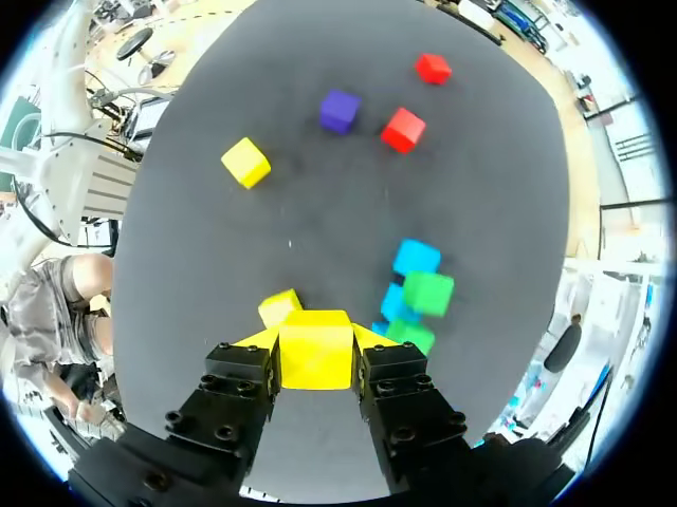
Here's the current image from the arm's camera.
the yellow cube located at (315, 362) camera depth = 9.0 centimetres
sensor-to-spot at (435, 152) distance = 20.5 centimetres
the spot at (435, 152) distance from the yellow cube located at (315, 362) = 22.7 centimetres
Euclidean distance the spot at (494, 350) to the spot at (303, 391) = 25.1 centimetres
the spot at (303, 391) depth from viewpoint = 20.6 centimetres
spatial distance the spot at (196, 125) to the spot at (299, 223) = 17.4 centimetres
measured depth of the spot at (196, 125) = 20.0 centimetres
